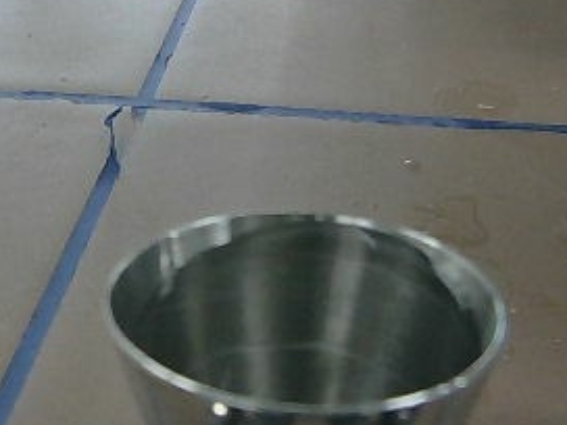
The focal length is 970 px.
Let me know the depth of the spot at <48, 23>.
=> About 67.9 centimetres
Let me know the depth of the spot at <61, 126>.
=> About 57.1 centimetres
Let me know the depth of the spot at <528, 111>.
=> About 58.7 centimetres
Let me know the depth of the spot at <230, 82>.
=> About 61.3 centimetres
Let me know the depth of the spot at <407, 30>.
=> About 67.4 centimetres
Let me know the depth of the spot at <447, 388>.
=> About 10.7 centimetres
